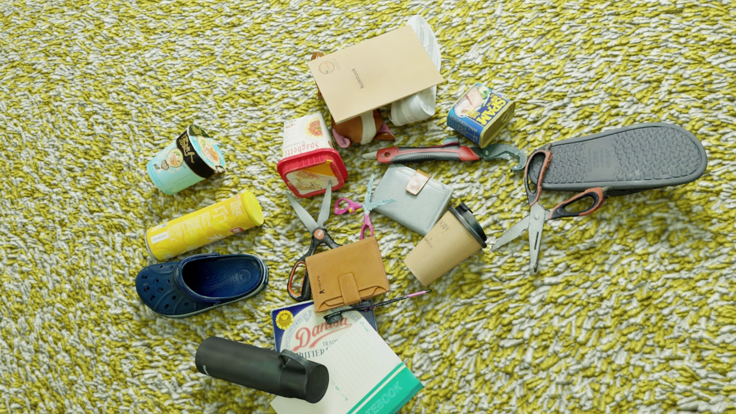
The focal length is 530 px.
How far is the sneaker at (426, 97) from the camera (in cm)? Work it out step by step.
Edges: (421, 15), (402, 125)
Real span across the view ≈ 21.5 cm
Span in the image = sqrt((421 - 402)^2 + (125 - 15)^2) = 112 px
Distance from the camera = focal length * real span / span in the image = 530 * 21.5 / 112 = 101.7 cm
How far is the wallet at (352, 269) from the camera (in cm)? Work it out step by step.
Edges: (310, 286), (383, 265)
Real span across the view ≈ 13.0 cm
Span in the image = sqrt((383 - 310)^2 + (286 - 265)^2) = 76 px
Distance from the camera = focal length * real span / span in the image = 530 * 13.0 / 76 = 90.7 cm
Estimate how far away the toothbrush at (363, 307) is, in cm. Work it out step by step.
Edges: (326, 324), (431, 290)
Real span across the view ≈ 18.4 cm
Span in the image = sqrt((431 - 326)^2 + (324 - 290)^2) = 110 px
Distance from the camera = focal length * real span / span in the image = 530 * 18.4 / 110 = 88.7 cm
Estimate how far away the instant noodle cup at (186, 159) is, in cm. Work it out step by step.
Edges: (148, 175), (217, 143)
Real span across the view ≈ 14.9 cm
Span in the image = sqrt((217 - 148)^2 + (175 - 143)^2) = 76 px
Distance from the camera = focal length * real span / span in the image = 530 * 14.9 / 76 = 103.9 cm
